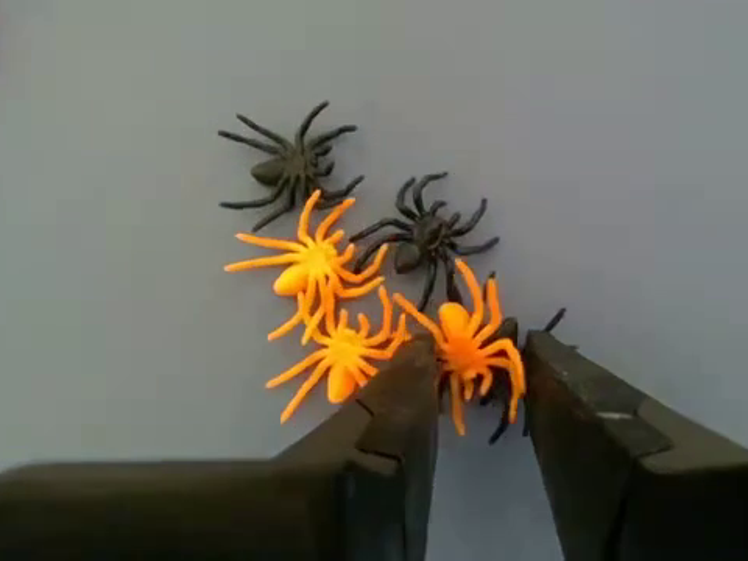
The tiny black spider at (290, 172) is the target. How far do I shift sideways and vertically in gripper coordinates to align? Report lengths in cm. 4.4 centimetres left, then 3.7 centimetres up
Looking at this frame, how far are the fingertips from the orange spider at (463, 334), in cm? roughly 1.0 centimetres
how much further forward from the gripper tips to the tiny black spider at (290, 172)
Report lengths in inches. roughly 1.2 inches
